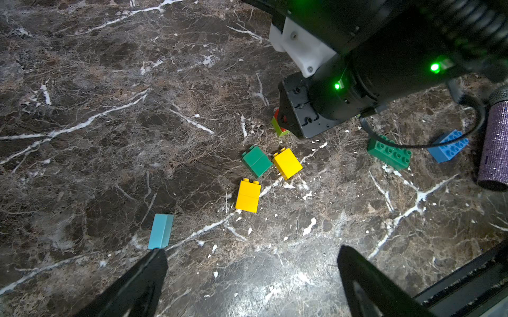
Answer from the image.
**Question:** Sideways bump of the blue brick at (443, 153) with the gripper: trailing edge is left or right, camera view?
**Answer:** Left

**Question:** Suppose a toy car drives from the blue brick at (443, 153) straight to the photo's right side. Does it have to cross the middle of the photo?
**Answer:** No

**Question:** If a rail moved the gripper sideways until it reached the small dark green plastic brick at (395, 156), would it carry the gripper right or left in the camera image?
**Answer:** Right

